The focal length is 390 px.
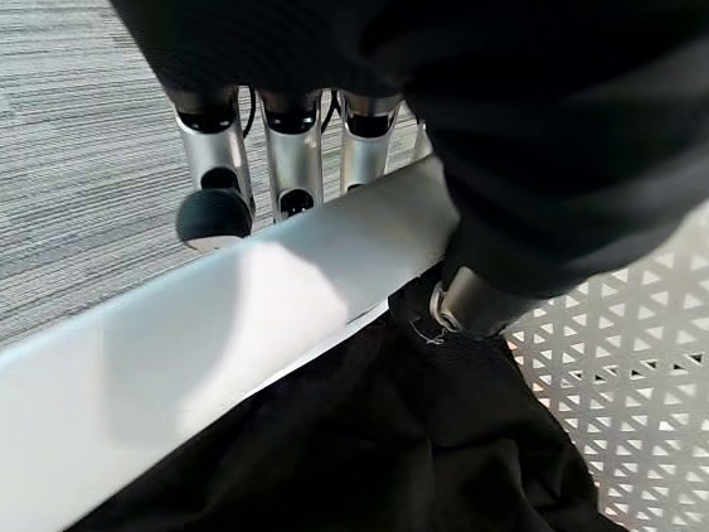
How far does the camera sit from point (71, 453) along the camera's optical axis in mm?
70

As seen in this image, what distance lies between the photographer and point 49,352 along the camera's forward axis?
0.069m

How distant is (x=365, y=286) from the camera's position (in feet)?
0.327

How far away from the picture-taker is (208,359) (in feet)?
0.264

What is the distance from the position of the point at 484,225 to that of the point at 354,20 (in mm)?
40

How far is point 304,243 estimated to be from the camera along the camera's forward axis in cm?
9.3

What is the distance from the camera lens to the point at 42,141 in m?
0.625

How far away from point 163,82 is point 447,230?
79 millimetres

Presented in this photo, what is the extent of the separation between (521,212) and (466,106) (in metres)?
0.020

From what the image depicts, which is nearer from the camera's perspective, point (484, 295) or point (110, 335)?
point (110, 335)

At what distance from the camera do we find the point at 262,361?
0.087 meters

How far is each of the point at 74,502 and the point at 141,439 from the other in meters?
0.016

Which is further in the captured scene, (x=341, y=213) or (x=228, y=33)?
(x=341, y=213)

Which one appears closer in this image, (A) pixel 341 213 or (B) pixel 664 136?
(B) pixel 664 136

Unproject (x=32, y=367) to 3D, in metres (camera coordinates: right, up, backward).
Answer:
(-0.057, -0.018, -0.068)

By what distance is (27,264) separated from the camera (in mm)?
549

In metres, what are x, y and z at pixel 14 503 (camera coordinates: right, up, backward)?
(-0.061, -0.043, -0.066)
